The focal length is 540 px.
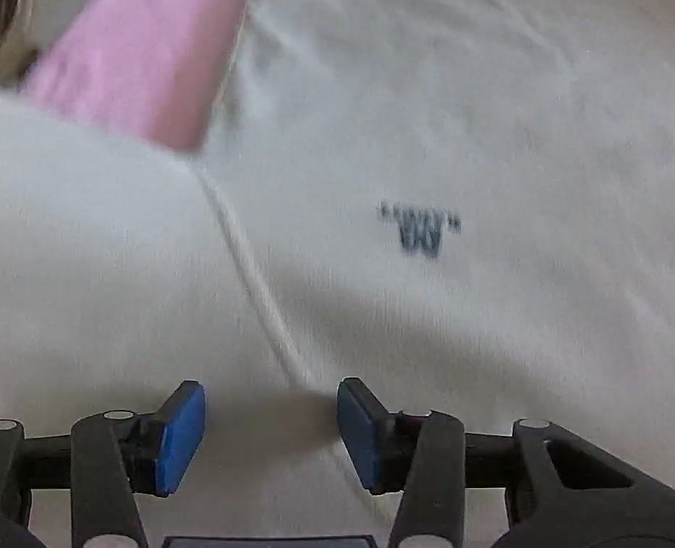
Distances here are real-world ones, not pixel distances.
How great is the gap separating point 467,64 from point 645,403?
18.9cm

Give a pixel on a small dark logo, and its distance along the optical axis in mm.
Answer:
(419, 232), 201 mm

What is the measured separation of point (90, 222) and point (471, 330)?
13.3cm

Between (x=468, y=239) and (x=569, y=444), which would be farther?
(x=468, y=239)

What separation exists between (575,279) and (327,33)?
0.600 ft

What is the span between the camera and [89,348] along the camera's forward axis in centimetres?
15.6

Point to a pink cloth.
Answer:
(159, 22)

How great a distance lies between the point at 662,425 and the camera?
161 millimetres

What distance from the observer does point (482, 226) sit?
0.672 feet

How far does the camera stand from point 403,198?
0.210 metres

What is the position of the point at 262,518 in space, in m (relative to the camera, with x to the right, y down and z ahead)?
(-0.020, 0.070, 0.141)

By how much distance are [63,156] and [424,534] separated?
0.164m

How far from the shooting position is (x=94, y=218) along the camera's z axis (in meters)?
0.164

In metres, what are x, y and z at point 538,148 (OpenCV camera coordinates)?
(0.094, -0.057, 0.232)

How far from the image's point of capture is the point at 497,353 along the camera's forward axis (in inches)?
6.90

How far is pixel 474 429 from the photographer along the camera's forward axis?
161mm

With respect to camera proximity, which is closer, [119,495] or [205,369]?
[119,495]

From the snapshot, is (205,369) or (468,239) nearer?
(205,369)

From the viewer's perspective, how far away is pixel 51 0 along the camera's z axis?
106.3 cm

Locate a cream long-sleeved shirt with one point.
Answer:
[448, 102]
